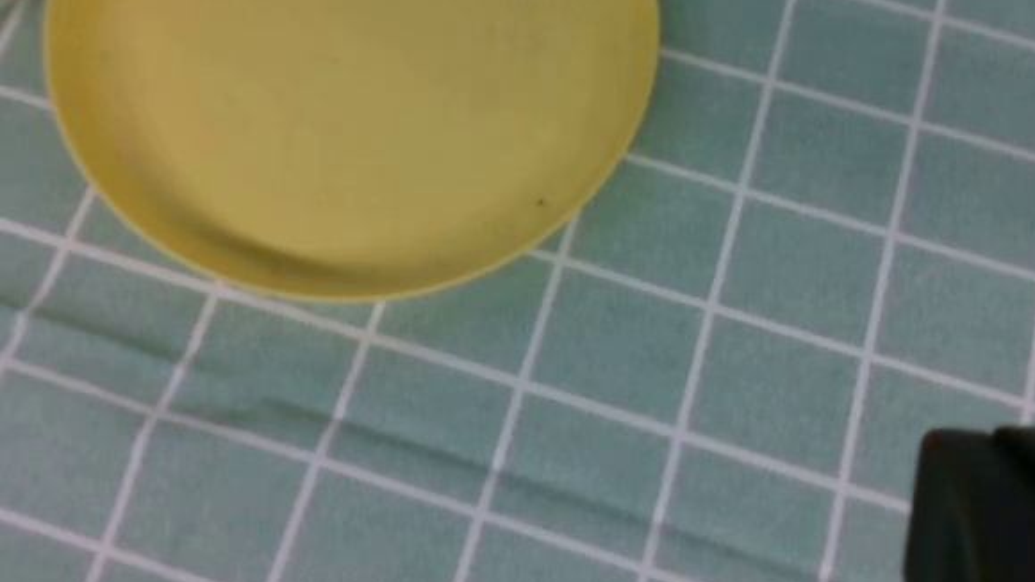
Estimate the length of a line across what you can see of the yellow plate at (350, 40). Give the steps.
Actual size: about 19.2 cm
Edge pixels: (47, 32), (655, 32)
Apparent size = 655 - 47 = 608 px
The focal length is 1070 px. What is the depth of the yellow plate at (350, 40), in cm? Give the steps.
Distance = focal length * actual size / apparent size = 1070 * 19.2 / 608 = 33.8 cm
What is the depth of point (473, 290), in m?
0.338
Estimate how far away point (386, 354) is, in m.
0.330
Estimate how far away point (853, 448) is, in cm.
32.8
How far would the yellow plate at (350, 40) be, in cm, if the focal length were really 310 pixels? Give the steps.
Distance = focal length * actual size / apparent size = 310 * 19.2 / 608 = 9.8 cm
